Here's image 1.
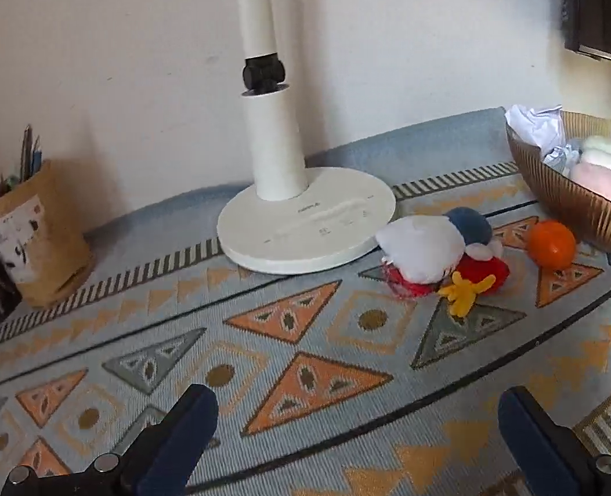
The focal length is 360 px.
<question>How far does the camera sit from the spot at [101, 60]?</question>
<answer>approx. 0.274 m</answer>
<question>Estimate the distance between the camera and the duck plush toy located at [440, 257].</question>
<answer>approx. 0.214 m</answer>
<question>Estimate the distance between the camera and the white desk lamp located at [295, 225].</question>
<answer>approx. 0.287 m</answer>
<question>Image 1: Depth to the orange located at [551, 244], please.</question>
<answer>approx. 0.212 m</answer>
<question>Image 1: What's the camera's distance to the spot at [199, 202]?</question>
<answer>approx. 0.378 m</answer>
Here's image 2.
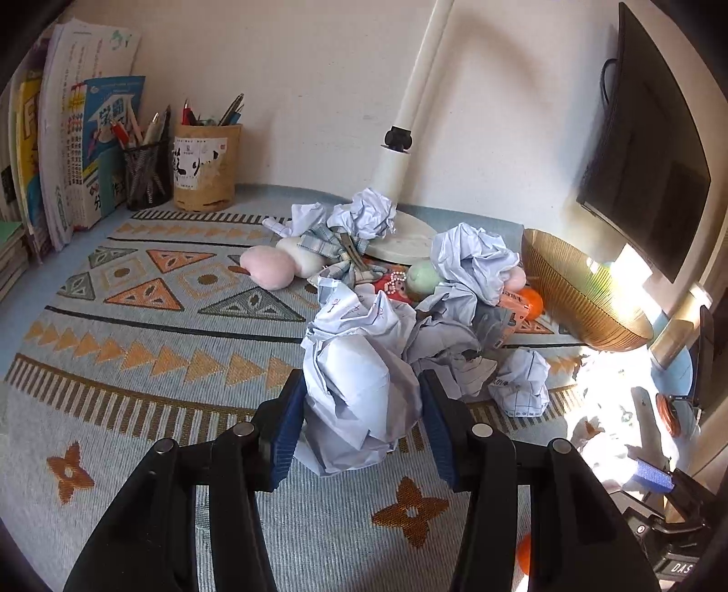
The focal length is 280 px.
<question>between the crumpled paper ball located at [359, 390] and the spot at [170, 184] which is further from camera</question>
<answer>the spot at [170, 184]</answer>
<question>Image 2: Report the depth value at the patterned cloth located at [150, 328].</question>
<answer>approx. 0.167 m</answer>
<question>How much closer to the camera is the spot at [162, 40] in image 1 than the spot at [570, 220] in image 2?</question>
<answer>0.222 m</answer>
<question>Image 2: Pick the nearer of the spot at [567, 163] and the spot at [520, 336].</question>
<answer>the spot at [520, 336]</answer>
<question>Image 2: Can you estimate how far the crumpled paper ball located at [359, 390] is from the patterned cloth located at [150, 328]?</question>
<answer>approx. 0.176 m</answer>
